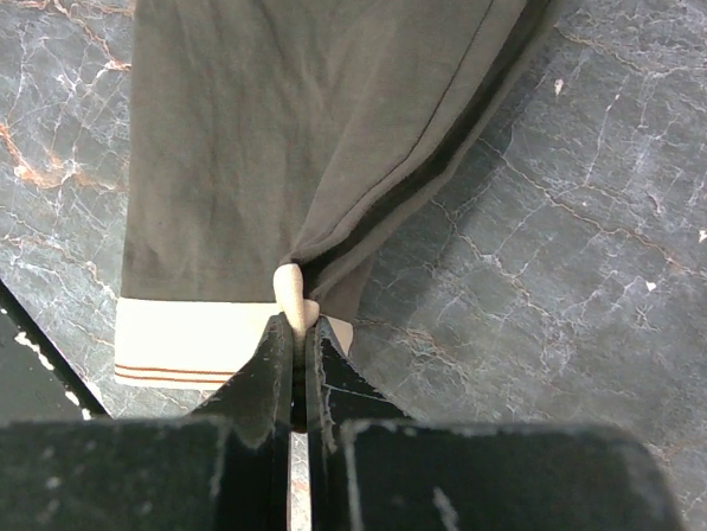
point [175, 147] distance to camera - 0.201 m
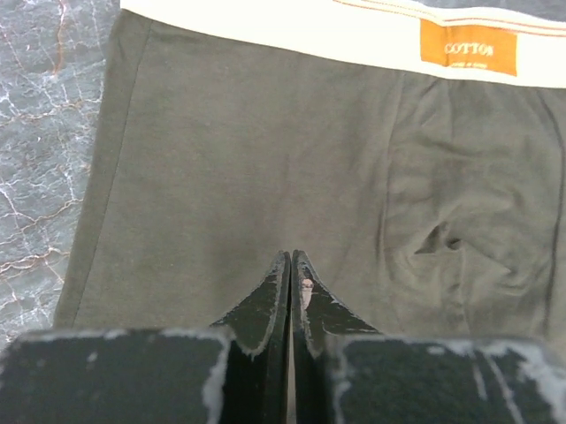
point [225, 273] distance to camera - 0.172 m
